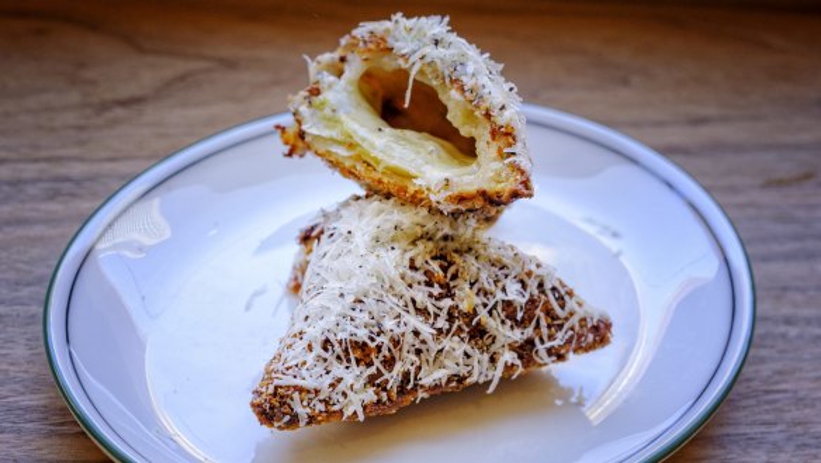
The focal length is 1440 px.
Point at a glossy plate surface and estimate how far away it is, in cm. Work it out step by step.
Position in the image: (229, 308)
Edges: (44, 320), (752, 303)
Size in pixels = √((752 − 44)² + (320 − 303)²) = 708 px
Real size ≈ 18.5 cm
Distance from the camera = focal length × real size ÷ size in pixels = 1440 × 18.5 ÷ 708 = 37.6 cm
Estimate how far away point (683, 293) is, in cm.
38.1
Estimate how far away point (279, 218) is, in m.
0.420
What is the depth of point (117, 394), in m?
0.343
